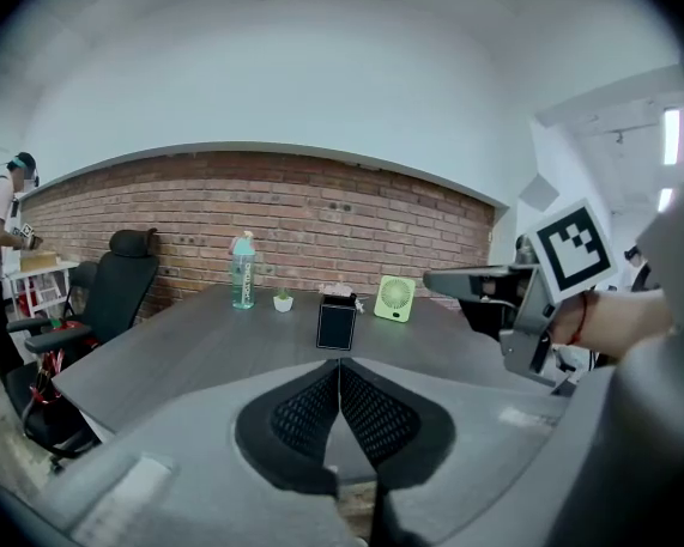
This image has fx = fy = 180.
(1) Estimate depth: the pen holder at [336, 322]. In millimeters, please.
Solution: Around 432 millimeters.
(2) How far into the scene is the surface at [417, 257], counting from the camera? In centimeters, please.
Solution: Around 100.9 centimeters.
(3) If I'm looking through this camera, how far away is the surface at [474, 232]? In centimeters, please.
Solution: Around 105.2 centimeters.
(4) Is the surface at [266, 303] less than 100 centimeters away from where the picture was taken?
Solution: Yes.
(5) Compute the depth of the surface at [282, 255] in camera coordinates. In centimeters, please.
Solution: Around 88.7 centimeters.
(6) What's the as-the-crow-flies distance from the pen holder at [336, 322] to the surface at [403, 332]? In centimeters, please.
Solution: Around 27.7 centimeters.
